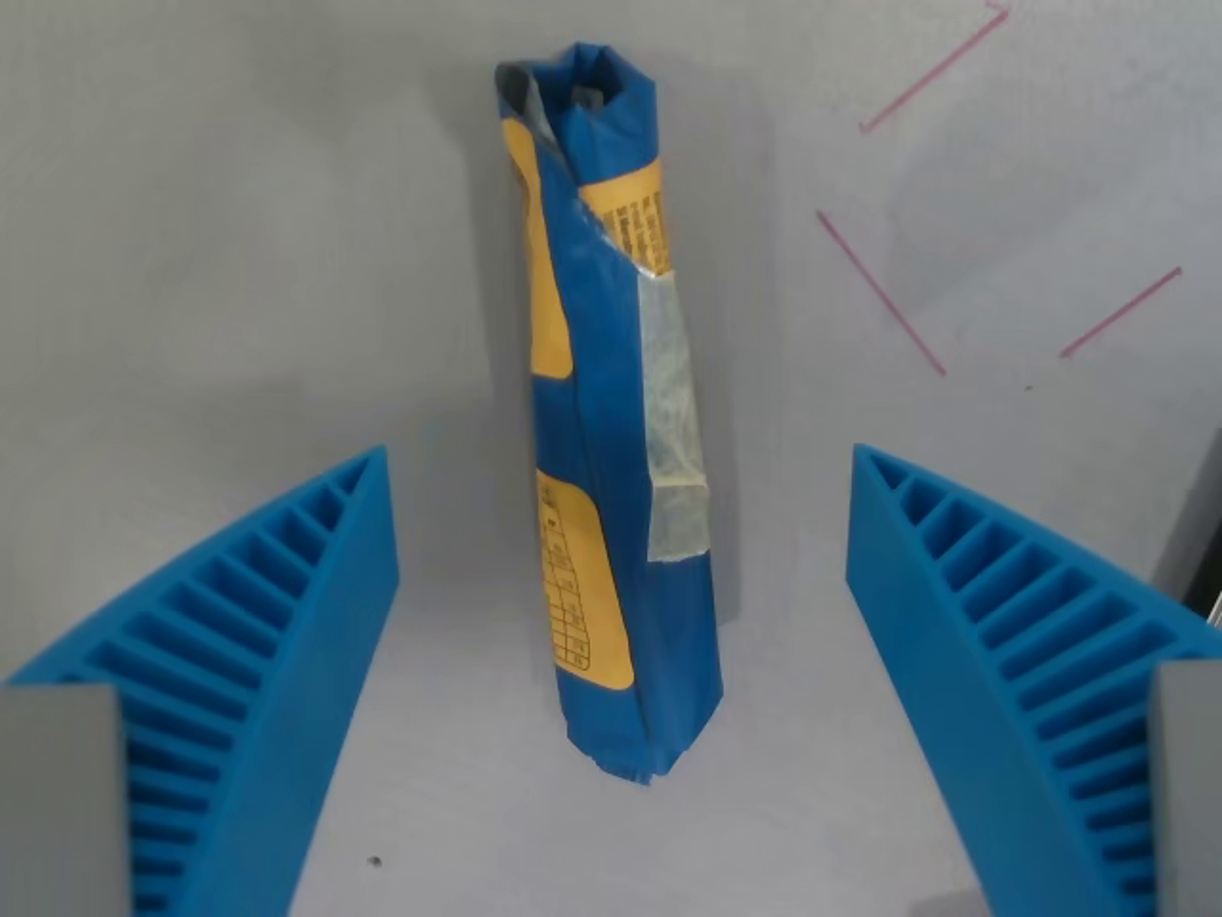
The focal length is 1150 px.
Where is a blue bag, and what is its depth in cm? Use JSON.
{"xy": [617, 430], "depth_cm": 21.6}
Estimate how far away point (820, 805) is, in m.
0.294
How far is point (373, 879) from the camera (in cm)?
30.3
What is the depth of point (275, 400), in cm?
24.8
